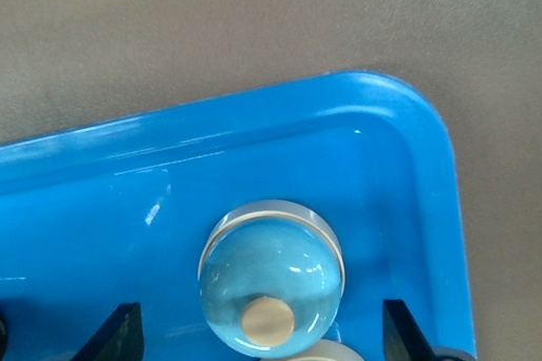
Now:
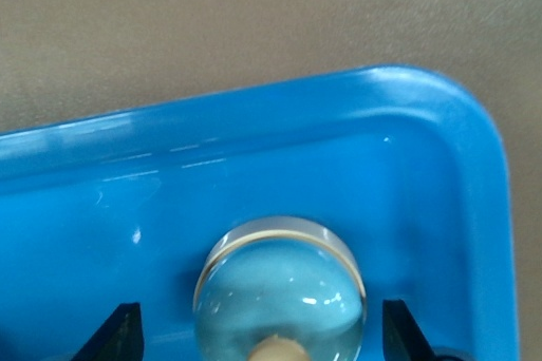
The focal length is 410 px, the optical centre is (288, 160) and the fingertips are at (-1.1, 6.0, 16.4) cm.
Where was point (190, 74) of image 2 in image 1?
[189, 81]
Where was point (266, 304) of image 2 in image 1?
[257, 271]
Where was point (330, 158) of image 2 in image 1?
[311, 149]
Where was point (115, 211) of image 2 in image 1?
[130, 199]
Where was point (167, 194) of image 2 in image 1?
[175, 183]
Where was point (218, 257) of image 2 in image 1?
[218, 234]
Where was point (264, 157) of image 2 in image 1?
[256, 149]
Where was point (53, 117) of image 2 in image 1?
[74, 121]
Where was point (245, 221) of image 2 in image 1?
[241, 204]
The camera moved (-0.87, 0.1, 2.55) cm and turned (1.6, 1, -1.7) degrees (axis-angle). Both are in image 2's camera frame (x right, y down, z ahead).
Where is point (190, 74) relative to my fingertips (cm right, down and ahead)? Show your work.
Match in image 1: (189, 81)
Lens distortion: small
With the camera's turn undone = (189, 81) rotated by (-1.6, -1, 1.7) degrees = (184, 89)
Parallax in y = 89 - 74 = 15 px
Pixels from centre = 89 - 160 = -71 px
Depth = (focal length × move down - pixels from centre × move ahead) / parallax = (410 × 0.1 - (-71) × 2.55) / 15 = (41 - (-181.05)) / 15 = 222.05 / 15 = 14.8 cm
Right of the camera = (x - centre x) × depth / focal length = (190 - 288) × 14.8 / 410 = -3.5 cm
Down from the camera = (y - centre y) × depth / focal length = (74 - 160) × 14.8 / 410 = -3.1 cm
From the fingertips = (right, down, depth) - fingertips = (-3.5, -3.1, 14.8) - (-1.1, 6.0, 16.4) = (-2.4, -9.1, -1.6) cm
Between the fingers? no
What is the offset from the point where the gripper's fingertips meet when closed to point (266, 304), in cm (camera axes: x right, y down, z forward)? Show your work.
Match in image 1: (257, 271)
Lens distortion: small
With the camera's turn undone = (257, 271) rotated by (-1.6, -1, 1.7) degrees = (246, 282)
Parallax in y = 282 - 304 = -22 px
Pixels from centre = 282 - 160 = 122 px
Depth = (focal length × move down - pixels from centre × move ahead) / parallax = (410 × 0.1 - 122 × 2.55) / (-22) = (41 - 311.1) / (-22) = -270.1 / (-22) = 12.3 cm
Right of the camera = (x - centre x) × depth / focal length = (266 - 288) × 12.3 / 410 = -0.7 cm
Down from the camera = (y - centre y) × depth / focal length = (304 - 160) × 12.3 / 410 = 4.3 cm
From the fingertips = (right, down, depth) - fingertips = (-0.7, 4.3, 12.3) - (-1.1, 6.0, 16.4) = (0.4, -1.7, -4.1) cm
Between the fingers? no
